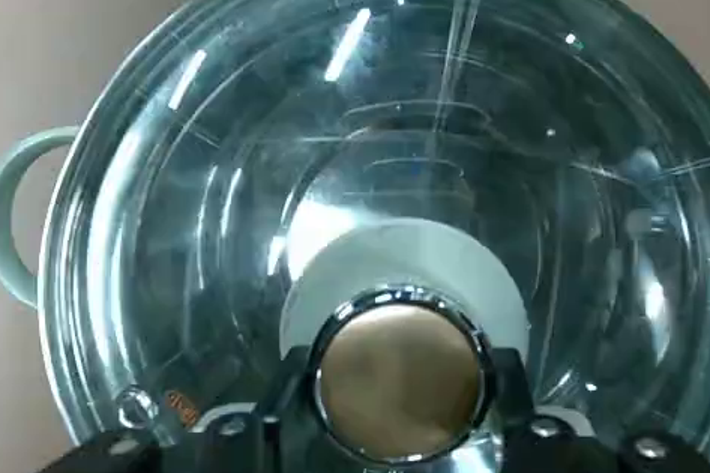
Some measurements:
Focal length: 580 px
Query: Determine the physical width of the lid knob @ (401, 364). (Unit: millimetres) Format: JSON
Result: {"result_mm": 37}
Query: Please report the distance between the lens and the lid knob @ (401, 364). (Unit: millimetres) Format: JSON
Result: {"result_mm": 131}
